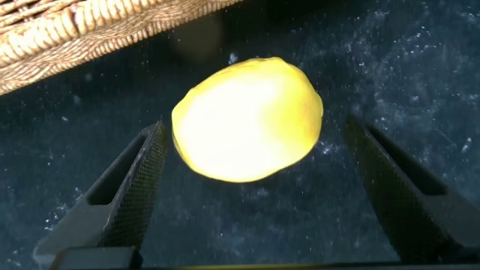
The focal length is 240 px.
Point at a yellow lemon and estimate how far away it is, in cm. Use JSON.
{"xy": [247, 115], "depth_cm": 10.6}
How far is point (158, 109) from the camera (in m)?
0.158
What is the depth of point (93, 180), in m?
0.170
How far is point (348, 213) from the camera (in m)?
0.187
